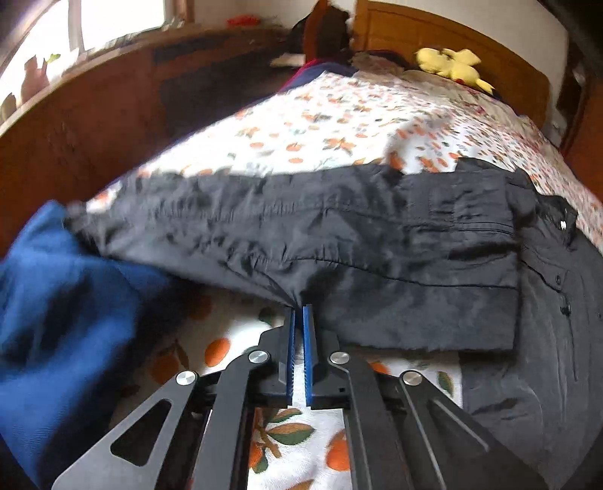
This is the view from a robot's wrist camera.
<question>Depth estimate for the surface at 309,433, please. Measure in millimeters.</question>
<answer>98 millimeters</answer>
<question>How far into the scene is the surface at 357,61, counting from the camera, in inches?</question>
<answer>33 inches</answer>
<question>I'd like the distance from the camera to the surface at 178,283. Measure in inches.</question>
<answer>5 inches</answer>
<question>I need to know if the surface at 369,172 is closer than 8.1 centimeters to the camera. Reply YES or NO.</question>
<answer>NO</answer>
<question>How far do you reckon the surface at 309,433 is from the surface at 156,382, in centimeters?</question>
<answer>10 centimeters</answer>
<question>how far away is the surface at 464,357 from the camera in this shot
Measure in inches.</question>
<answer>5 inches</answer>
